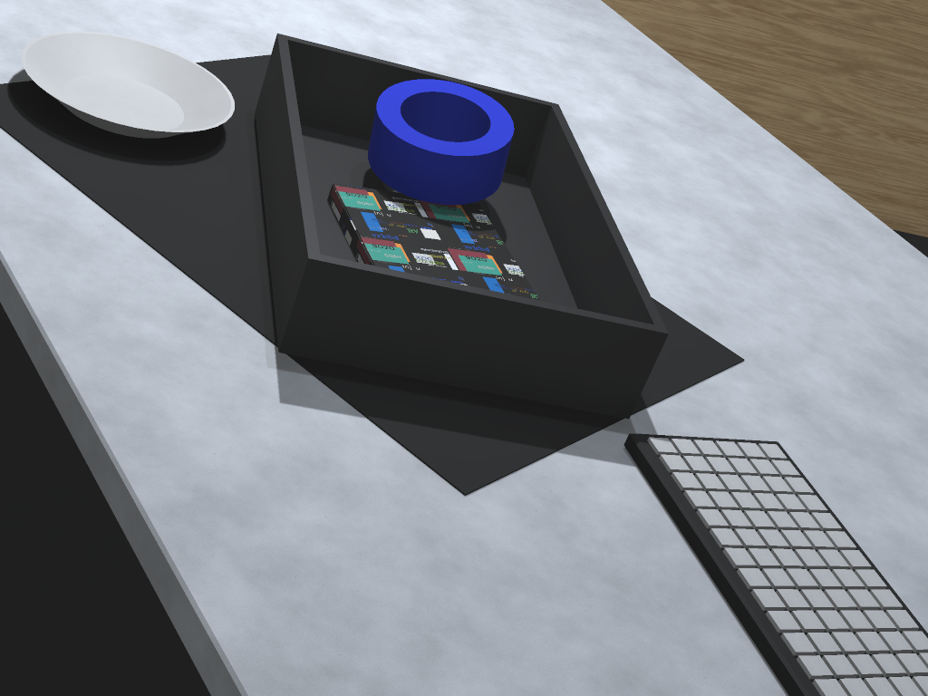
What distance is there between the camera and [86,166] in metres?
1.170

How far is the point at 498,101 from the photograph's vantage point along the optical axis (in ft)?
4.505

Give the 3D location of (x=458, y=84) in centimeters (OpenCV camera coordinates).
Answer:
(-0.5, -22.4, 132.1)

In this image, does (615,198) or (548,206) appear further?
(615,198)

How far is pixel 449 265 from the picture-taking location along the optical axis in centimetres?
118.6

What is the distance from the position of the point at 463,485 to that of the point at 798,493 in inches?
9.97

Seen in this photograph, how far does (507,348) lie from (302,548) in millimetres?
251

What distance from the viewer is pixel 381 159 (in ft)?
4.154

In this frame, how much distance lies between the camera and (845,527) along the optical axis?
3.487 feet

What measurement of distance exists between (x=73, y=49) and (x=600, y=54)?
704mm

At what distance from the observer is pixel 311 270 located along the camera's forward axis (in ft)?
3.310

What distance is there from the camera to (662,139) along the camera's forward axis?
163.1 cm

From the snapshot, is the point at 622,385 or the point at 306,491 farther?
the point at 622,385

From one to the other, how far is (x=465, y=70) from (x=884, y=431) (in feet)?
2.024

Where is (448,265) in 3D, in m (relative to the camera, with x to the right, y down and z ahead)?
(-0.012, -0.063, 1.186)

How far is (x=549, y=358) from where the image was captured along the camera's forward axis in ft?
3.533

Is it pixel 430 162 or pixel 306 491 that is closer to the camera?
pixel 306 491

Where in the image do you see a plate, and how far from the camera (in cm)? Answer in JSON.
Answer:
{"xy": [127, 84], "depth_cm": 130.4}
